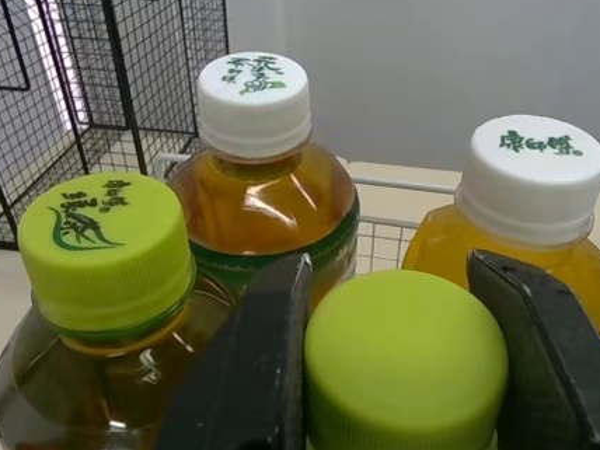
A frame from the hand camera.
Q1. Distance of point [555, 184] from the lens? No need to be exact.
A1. About 124 mm.

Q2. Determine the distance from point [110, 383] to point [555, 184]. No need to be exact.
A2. About 110 mm.

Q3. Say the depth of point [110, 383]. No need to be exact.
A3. About 124 mm.

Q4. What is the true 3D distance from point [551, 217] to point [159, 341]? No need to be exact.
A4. About 95 mm.

